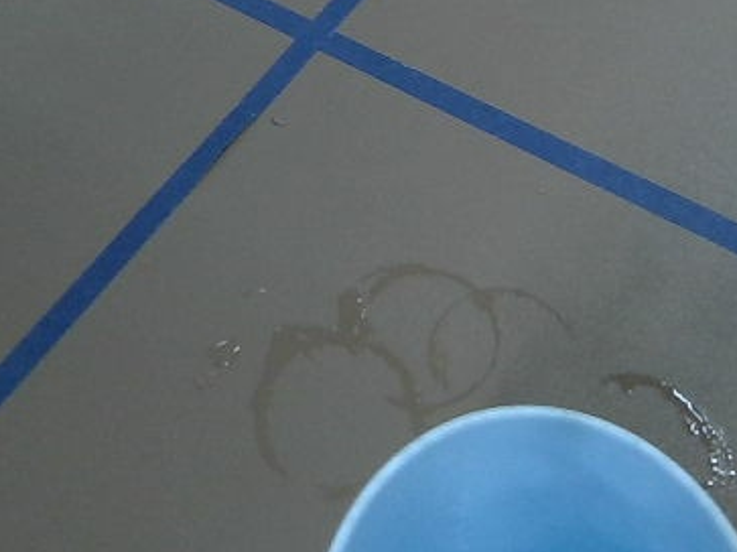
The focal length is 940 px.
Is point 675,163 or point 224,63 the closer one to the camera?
point 675,163

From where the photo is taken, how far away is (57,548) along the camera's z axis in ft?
0.893

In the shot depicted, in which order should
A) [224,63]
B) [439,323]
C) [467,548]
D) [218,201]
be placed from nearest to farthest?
1. [467,548]
2. [439,323]
3. [218,201]
4. [224,63]

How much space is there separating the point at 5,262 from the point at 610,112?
8.03 inches

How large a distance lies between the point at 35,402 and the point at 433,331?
120 mm

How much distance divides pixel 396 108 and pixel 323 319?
8.0 centimetres

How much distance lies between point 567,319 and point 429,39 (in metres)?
0.117

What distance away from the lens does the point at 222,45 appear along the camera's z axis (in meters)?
0.342

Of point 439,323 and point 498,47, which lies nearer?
point 439,323

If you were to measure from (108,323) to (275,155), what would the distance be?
0.075 meters

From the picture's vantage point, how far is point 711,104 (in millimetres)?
302

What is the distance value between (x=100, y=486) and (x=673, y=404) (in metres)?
0.163

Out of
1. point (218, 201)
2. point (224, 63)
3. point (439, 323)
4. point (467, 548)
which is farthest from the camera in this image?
point (224, 63)

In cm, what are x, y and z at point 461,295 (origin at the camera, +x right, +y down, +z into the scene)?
(2.9, 0.6, 28.6)

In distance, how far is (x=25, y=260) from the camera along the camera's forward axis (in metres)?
0.314

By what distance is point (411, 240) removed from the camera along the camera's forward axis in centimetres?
29.7

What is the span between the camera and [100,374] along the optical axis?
29.3 cm

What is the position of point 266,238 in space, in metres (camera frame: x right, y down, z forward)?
(-0.032, -0.012, 0.305)

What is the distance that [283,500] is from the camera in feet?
0.881

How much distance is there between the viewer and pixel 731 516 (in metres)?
0.248

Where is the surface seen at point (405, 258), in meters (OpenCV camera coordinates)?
(0.012, -0.006, 0.294)

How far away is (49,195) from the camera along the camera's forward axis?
1.062 ft
